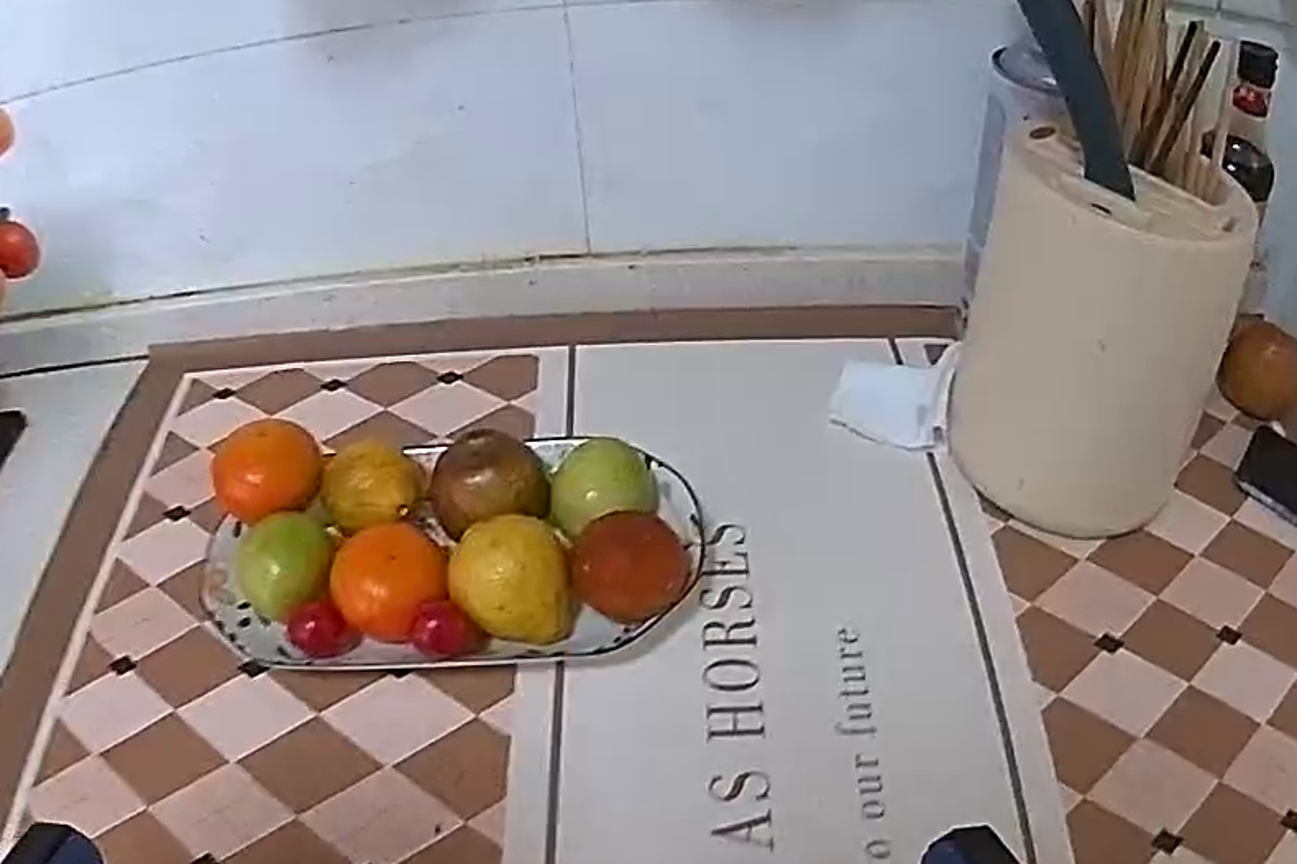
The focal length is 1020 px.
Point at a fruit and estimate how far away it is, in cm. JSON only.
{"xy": [509, 569], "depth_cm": 49.0}
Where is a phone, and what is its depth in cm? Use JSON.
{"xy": [1274, 465], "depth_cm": 53.8}
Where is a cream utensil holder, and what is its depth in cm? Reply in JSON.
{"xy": [1102, 309], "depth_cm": 43.2}
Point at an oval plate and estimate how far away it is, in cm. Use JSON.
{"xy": [263, 644], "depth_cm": 53.2}
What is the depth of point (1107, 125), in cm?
40.5
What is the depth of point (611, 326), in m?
0.713
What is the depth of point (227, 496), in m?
0.557
